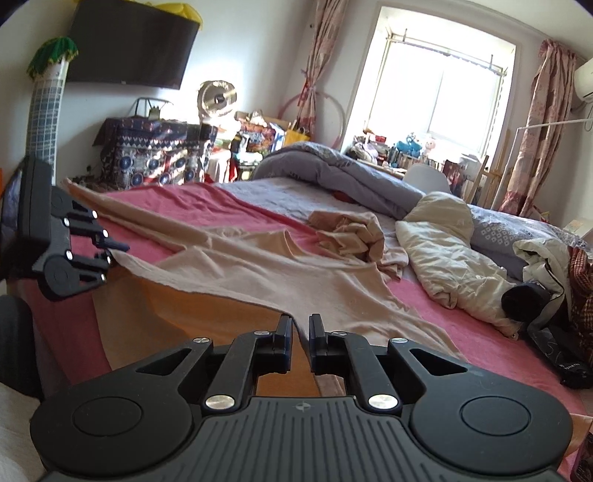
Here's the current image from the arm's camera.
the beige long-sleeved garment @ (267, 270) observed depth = 0.44 meters
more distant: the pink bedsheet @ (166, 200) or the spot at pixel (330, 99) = the spot at pixel (330, 99)
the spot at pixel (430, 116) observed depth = 2.64 meters
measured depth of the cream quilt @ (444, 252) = 0.72 meters
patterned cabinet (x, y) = (155, 152)
